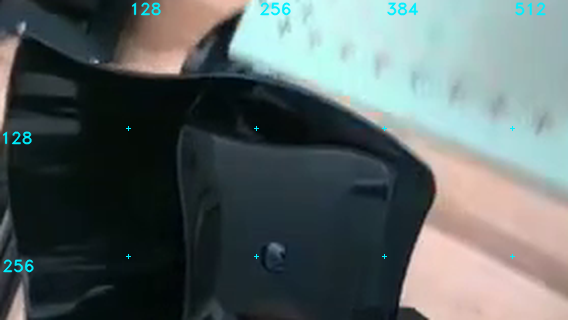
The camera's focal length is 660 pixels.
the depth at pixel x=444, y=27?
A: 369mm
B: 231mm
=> B
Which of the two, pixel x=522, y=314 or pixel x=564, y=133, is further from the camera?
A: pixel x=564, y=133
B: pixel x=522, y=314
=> B
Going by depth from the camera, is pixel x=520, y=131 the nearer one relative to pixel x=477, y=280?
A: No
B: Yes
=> B
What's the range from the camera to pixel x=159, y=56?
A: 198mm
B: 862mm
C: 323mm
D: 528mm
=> D
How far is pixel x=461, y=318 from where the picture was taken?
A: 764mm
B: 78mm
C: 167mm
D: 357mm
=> D
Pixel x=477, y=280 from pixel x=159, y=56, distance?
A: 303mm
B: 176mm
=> A
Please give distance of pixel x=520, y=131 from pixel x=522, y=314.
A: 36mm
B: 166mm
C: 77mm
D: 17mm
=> B
